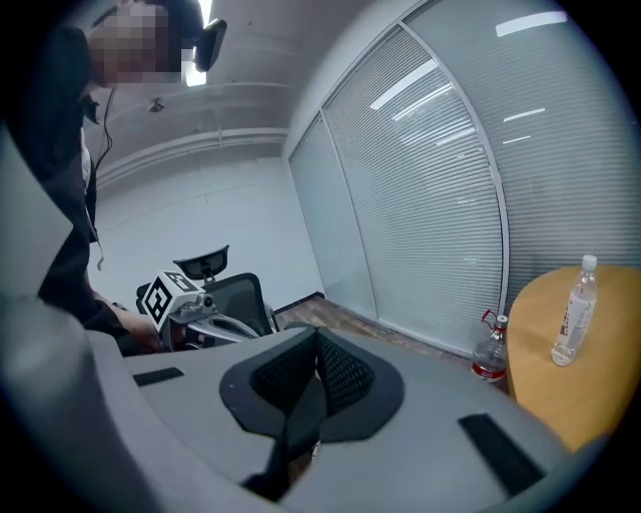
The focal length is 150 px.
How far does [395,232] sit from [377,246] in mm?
237

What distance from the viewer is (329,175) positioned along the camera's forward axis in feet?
5.18

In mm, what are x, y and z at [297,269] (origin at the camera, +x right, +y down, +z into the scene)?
(-380, 250, 2481)

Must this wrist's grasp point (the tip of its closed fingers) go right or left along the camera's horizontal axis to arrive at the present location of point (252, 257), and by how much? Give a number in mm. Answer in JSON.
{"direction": "left", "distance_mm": 1025}

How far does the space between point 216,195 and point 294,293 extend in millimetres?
1979

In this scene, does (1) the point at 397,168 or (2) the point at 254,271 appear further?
(2) the point at 254,271

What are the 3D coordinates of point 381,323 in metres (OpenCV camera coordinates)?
(0.654, 0.753, 1.503)

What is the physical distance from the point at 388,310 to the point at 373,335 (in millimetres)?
300

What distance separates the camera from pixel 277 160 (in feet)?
7.62

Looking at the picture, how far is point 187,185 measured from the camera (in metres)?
1.74

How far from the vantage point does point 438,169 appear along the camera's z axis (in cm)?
69.8

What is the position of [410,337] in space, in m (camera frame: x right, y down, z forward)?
(0.832, 0.777, 1.191)

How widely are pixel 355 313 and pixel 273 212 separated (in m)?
1.91

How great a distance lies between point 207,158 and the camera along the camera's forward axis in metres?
1.83

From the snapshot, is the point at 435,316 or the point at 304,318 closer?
the point at 435,316

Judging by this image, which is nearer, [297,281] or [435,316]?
[435,316]

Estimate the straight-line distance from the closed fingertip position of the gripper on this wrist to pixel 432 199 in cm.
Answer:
106.3

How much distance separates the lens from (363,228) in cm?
140.1

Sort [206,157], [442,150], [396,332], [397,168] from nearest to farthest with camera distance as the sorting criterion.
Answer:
[442,150] → [397,168] → [396,332] → [206,157]

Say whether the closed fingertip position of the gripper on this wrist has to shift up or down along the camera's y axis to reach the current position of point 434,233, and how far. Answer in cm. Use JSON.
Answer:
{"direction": "up", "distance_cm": 18.4}

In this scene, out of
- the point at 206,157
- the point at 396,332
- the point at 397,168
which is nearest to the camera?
the point at 397,168

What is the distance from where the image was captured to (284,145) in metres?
2.19

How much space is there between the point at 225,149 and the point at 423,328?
348.6 cm

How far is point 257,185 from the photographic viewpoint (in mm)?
2198

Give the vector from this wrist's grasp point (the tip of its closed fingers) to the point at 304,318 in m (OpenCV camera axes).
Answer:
(-0.222, 0.872, 1.974)

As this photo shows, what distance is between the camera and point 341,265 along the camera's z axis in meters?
1.90

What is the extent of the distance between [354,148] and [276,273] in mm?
1970
